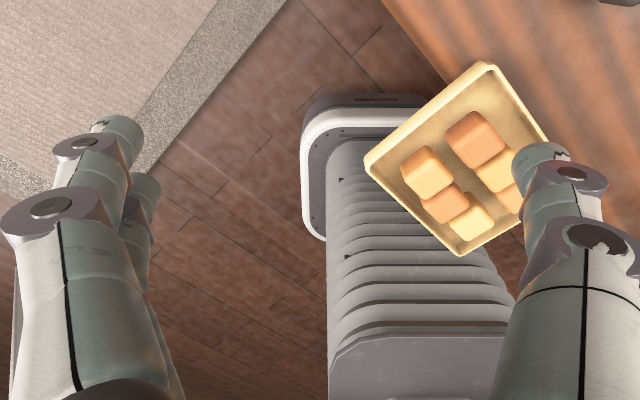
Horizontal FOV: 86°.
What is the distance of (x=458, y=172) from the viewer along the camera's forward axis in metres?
0.458

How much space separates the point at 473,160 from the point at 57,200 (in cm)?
40.2

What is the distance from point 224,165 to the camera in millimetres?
1338

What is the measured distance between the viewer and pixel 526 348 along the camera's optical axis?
0.192 feet

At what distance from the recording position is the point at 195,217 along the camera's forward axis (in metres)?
1.485

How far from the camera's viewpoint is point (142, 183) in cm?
12.6

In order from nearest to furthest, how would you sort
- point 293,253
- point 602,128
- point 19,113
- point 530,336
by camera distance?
1. point 530,336
2. point 602,128
3. point 19,113
4. point 293,253

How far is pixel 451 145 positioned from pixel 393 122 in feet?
1.951

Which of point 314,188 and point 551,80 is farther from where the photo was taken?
point 314,188

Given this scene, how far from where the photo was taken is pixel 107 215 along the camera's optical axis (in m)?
0.076

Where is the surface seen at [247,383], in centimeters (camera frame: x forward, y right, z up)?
(228.3, -48.2, -122.0)

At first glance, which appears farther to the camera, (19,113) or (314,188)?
(19,113)

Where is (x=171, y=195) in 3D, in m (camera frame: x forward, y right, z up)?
(1.420, -0.614, 0.019)

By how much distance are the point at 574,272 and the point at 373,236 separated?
56.4 centimetres

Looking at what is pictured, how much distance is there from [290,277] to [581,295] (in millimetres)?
1686

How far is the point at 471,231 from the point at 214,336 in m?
1.882

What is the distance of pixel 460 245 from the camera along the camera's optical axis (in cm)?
52.2

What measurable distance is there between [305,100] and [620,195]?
91.5 cm

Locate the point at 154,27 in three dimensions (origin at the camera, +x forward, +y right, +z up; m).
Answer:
(1.042, -0.502, 0.523)

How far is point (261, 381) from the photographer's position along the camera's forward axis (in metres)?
2.267

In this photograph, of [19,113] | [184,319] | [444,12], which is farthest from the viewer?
[184,319]

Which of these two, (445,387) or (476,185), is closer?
(476,185)

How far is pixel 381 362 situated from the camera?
48.6 centimetres
